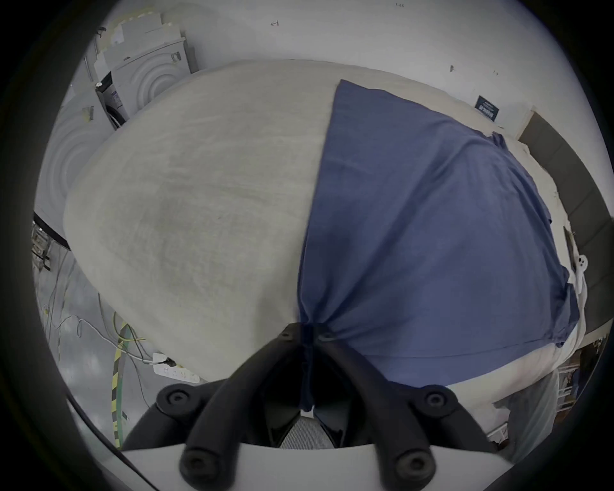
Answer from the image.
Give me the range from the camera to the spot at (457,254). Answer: In this image, the depth of the spot at (457,254) is roughly 13.3 centimeters.
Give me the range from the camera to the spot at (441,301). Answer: In this image, the depth of the spot at (441,301) is roughly 11.6 centimeters.
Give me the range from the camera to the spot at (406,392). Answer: In this image, the depth of the spot at (406,392) is roughly 4.8 centimeters.
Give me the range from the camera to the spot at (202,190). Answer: In this image, the depth of the spot at (202,190) is roughly 15.7 centimeters.
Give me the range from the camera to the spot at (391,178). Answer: In this image, the depth of the spot at (391,178) is roughly 16.5 centimeters.
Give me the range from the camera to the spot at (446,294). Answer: In this image, the depth of the spot at (446,294) is roughly 11.9 centimeters.
